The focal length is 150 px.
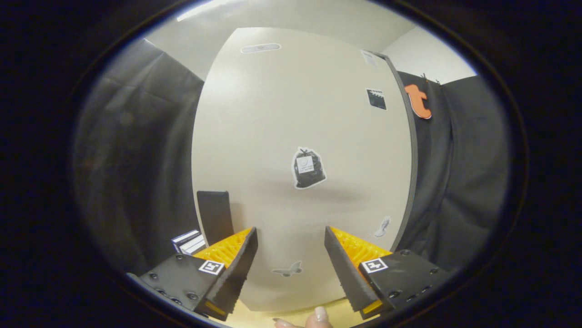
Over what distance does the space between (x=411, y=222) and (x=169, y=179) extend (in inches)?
51.90

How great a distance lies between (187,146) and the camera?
0.679 meters

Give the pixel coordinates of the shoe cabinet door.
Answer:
(273, 136)

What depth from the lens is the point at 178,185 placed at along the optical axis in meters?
0.623

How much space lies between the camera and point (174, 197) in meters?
0.593

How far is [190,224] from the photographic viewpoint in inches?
26.29

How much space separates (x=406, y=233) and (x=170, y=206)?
1.307 meters

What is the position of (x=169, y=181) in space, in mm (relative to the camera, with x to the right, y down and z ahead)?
(-650, 71, 565)

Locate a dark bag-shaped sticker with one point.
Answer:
[308,167]

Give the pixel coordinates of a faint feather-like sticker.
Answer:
[383, 227]

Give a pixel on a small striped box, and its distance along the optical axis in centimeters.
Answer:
[188,241], 39.2 centimeters

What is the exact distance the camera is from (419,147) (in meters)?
0.538

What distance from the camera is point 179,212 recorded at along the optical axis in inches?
24.01

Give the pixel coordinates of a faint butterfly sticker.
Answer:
(288, 272)

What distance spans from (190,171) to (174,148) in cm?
18.5

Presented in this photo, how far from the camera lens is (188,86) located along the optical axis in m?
0.560

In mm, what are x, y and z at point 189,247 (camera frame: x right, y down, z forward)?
(-376, 318, 359)

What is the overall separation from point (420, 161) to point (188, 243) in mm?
1094

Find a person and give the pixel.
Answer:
(318, 318)

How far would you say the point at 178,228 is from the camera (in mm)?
579
